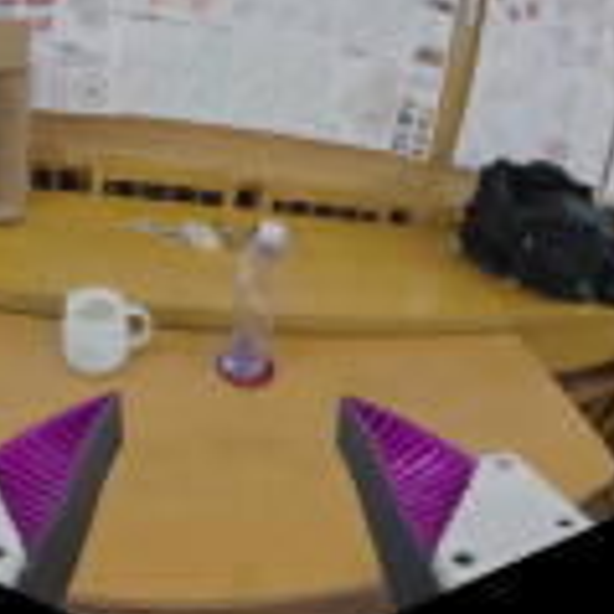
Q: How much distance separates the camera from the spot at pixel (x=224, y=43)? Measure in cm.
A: 89.1
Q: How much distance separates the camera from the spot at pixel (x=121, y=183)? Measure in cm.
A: 101.4
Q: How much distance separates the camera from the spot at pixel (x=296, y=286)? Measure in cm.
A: 83.0
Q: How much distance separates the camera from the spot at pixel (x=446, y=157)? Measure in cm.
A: 122.7
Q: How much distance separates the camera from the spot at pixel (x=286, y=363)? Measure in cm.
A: 71.2
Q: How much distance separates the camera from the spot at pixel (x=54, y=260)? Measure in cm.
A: 69.2
